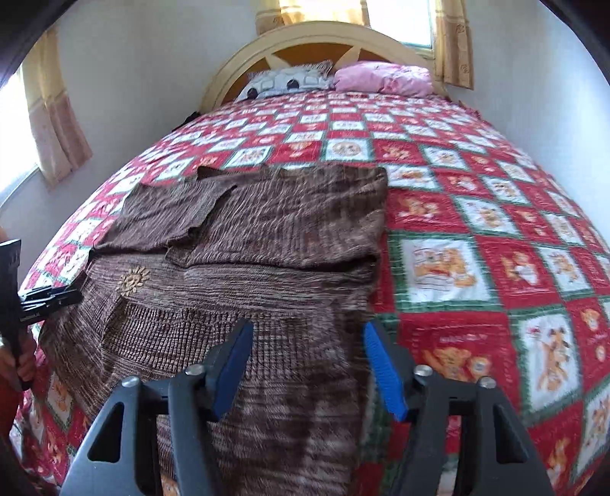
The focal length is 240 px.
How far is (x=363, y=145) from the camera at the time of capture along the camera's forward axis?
0.39 m

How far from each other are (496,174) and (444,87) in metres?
1.46

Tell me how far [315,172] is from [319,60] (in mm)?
1540

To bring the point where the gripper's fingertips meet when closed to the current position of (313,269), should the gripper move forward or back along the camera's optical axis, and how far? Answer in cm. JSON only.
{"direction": "forward", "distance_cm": 4.7}

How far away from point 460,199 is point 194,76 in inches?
82.21

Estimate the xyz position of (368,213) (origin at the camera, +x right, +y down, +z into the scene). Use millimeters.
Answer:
(59, -47, 217)

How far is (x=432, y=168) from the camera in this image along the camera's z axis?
32.0 centimetres

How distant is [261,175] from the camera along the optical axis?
312mm

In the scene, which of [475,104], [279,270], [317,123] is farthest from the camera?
[475,104]

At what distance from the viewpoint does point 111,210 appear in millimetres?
388

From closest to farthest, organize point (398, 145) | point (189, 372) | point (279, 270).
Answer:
point (189, 372), point (279, 270), point (398, 145)

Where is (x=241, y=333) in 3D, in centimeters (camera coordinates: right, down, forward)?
(-2.9, 3.2, 9.9)

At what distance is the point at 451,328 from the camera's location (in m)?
0.13

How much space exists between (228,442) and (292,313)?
0.09 meters

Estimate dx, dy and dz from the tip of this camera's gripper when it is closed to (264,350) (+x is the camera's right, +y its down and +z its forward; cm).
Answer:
(-2.7, 1.8, 0.8)

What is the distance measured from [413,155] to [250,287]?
0.36m

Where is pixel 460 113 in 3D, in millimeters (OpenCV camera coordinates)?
(651, -628, 681)

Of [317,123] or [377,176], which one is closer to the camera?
[377,176]

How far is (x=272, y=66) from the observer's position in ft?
4.00

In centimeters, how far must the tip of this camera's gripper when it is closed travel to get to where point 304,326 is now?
1.5

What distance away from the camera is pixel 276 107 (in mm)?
799

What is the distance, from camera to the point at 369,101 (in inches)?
29.71

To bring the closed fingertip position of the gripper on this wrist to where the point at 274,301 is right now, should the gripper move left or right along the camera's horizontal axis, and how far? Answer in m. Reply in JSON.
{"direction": "left", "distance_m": 0.023}

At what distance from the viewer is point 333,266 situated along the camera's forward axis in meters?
0.17

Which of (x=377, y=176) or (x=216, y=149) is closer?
(x=377, y=176)

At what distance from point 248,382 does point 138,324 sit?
0.12 metres

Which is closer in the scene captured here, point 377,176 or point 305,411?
point 305,411
